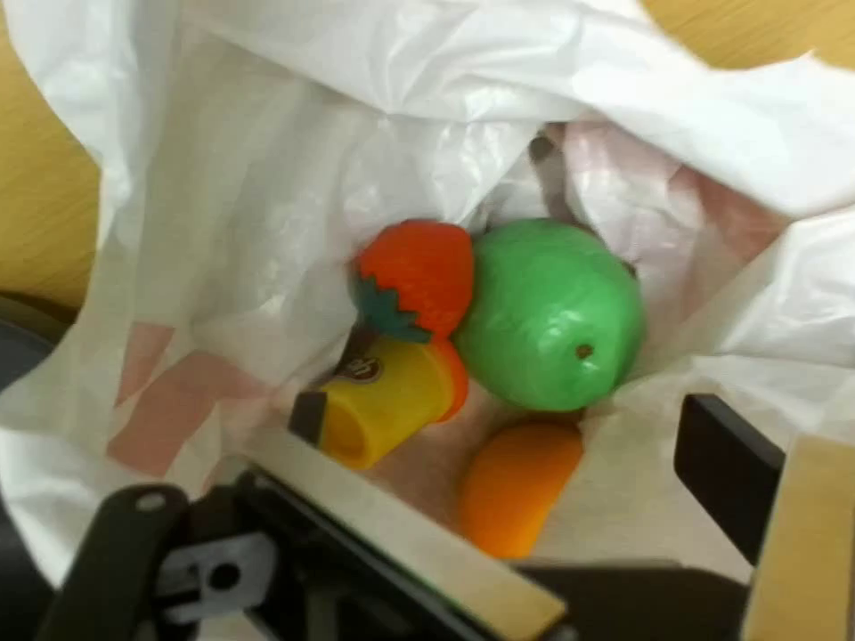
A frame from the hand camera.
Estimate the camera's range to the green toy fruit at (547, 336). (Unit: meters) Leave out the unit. 0.253
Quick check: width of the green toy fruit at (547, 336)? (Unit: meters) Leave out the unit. 0.070
